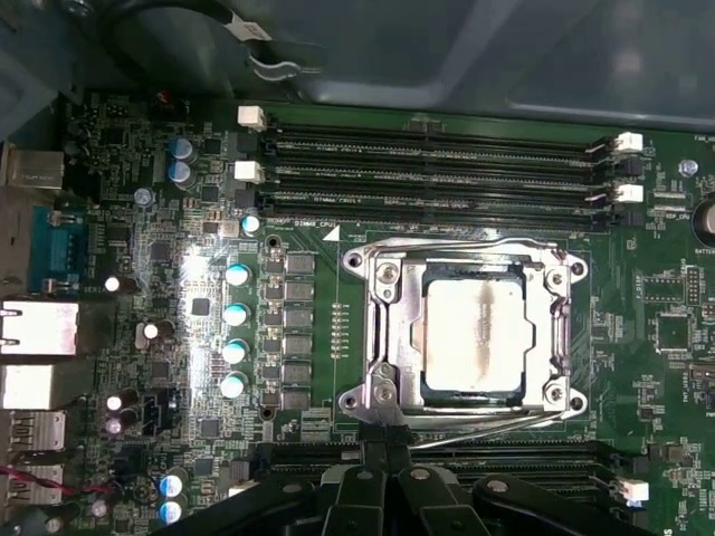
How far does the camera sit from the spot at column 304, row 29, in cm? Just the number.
13.9
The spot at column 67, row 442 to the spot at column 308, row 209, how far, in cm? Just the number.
12.0
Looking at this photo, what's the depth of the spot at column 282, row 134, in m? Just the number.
0.174
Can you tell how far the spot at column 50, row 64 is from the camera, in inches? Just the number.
4.7
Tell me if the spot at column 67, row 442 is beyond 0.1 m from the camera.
Yes.
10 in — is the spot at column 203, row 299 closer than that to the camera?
Yes.
